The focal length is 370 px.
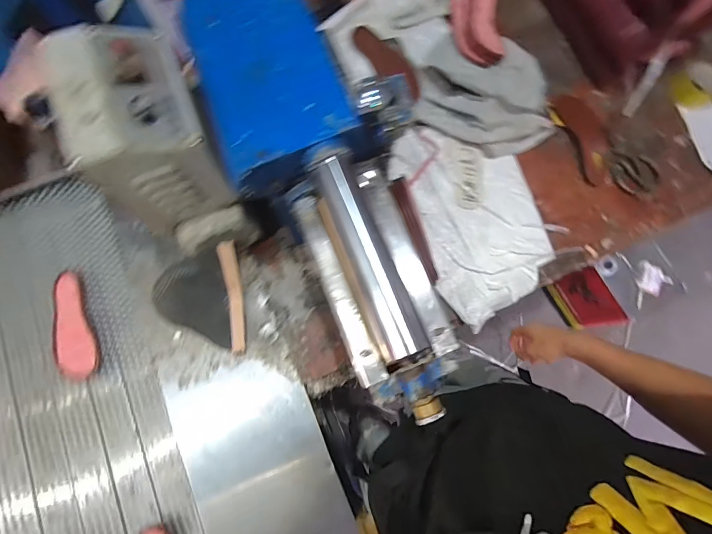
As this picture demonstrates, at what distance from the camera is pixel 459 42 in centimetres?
87.0

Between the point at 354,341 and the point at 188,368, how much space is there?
414 mm

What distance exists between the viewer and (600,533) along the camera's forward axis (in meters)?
0.211

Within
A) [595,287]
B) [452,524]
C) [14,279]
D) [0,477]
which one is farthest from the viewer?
[595,287]

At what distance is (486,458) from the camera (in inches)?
13.84

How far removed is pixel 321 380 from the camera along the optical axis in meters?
0.702

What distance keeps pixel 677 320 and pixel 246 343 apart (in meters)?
1.776

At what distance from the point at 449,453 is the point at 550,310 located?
132.6 cm

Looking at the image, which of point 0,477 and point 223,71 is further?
point 0,477

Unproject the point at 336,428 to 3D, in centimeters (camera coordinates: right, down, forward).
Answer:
(-6.8, 55.7, 127.9)

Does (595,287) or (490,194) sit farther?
(595,287)

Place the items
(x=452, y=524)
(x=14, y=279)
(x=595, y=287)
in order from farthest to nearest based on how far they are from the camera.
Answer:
(x=595, y=287) > (x=14, y=279) > (x=452, y=524)

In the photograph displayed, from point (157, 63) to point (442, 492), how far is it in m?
0.606

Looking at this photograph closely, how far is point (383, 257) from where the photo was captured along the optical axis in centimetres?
42.8

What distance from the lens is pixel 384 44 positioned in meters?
0.859

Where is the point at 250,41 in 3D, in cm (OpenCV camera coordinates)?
(-13.6, -29.2, 47.9)

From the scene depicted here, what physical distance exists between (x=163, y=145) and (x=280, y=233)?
0.300m

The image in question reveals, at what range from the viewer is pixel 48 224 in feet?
2.644

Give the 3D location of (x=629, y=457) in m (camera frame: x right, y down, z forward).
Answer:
(0.191, 0.133, 0.258)

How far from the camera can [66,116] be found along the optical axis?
42.1 cm

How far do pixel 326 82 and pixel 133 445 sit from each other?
29.37 inches

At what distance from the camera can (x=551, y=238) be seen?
30.45 inches

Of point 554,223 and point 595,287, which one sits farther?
point 595,287
